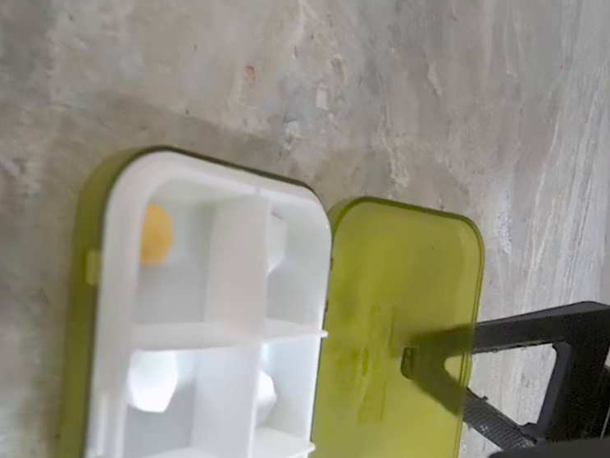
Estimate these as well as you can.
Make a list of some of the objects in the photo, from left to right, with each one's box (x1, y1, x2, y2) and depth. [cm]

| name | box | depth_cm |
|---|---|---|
| white pill | [127, 350, 179, 413] | 11.4 |
| yellow pill | [140, 202, 174, 266] | 11.3 |

